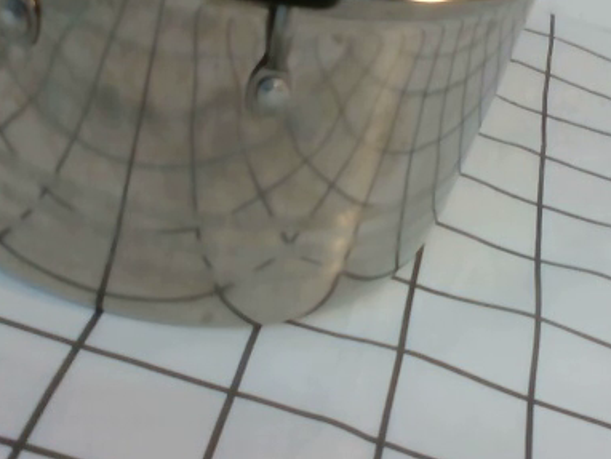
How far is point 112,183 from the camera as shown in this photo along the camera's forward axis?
26.7cm

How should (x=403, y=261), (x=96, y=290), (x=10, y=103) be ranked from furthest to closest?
(x=403, y=261) → (x=96, y=290) → (x=10, y=103)

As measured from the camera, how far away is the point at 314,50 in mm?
238

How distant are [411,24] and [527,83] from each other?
253 mm

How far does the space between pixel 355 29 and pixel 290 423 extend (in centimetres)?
11.9

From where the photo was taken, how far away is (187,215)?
0.901ft

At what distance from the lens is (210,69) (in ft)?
0.780

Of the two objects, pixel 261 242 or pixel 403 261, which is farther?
pixel 403 261

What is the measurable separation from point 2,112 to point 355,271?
0.121 metres

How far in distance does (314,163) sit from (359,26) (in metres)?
0.047

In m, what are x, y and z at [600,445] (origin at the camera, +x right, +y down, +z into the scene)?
(0.098, 0.072, 0.315)

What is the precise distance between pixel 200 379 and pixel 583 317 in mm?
154

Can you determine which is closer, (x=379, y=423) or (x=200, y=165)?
(x=200, y=165)

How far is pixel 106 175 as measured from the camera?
0.266 m

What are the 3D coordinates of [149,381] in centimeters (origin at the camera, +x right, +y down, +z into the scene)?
(-4.6, 4.5, 28.7)

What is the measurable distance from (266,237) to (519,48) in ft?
0.885

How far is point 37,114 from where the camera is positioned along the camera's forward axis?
259mm

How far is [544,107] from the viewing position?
47.1cm

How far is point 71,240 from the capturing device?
0.939 ft

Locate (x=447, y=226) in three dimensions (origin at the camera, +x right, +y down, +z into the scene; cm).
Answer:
(5.6, -0.1, 38.1)

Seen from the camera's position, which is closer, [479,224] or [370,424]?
[370,424]

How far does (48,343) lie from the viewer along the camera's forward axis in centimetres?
28.9

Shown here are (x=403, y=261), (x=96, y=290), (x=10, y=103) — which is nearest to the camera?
(x=10, y=103)
